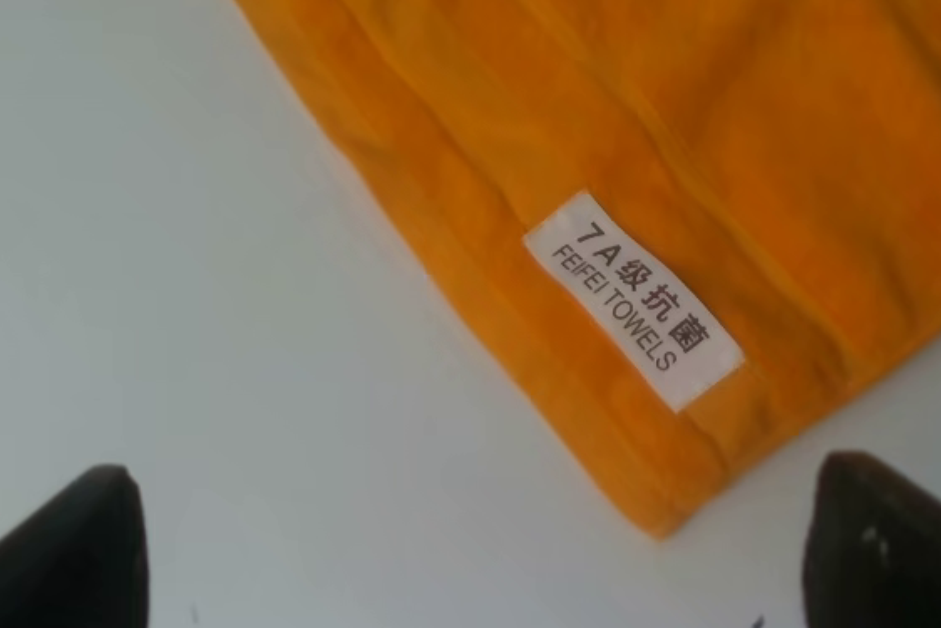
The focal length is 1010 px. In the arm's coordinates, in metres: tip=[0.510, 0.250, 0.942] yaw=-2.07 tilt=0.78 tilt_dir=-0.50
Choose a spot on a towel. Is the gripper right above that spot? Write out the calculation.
Towel: pixel (697, 46)
Spot straight below the gripper: (443, 595)
Gap right in the image ≈ 0.097 m
Gap up in the image ≈ 0.193 m
Image right, in the arm's axes = (cos(yaw), sin(yaw)) = (cos(-2.07), sin(-2.07)) = (-0.479, -0.878)
Image up, in the arm's axes = (-sin(yaw), cos(yaw)) = (0.878, -0.479)
Move = gap right × image right + gap up × image up = 0.097 × (-0.479, -0.878) + 0.193 × (0.878, -0.479) = (0.123, -0.178) m
New position = tip + move = (0.510, 0.250) + (0.123, -0.178) = (0.633, 0.072) m
Length of the move = √(0.123² + (-0.178)²) = 0.216 m
Lined up (within 0.02 m)? 0.216 ≥ 0.02, so no
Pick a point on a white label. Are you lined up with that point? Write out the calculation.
White label: pixel (633, 297)
Spot straight below the gripper: (443, 595)
Gap right in the image ≈ 0.065 m
Gap up in the image ≈ 0.094 m
Image right, in the arm's axes = (cos(yaw), sin(yaw)) = (cos(-2.07), sin(-2.07)) = (-0.479, -0.878)
Image up, in the arm's axes = (-sin(yaw), cos(yaw)) = (0.878, -0.479)
Move = gap right × image right + gap up × image up = 0.065 × (-0.479, -0.878) + 0.094 × (0.878, -0.479) = (0.051, -0.102) m
New position = tip + move = (0.510, 0.250) + (0.051, -0.102) = (0.561, 0.148) m
Length of the move = √(0.051² + (-0.102)²) = 0.114 m
Lined up (within 0.02 m)? 0.114 ≥ 0.02, so no
